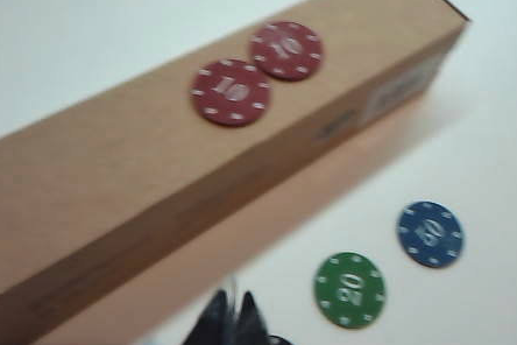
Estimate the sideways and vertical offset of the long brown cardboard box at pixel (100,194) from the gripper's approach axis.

left: 6.7 cm / down: 6.0 cm

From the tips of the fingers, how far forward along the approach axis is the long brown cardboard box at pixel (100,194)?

10.7 cm

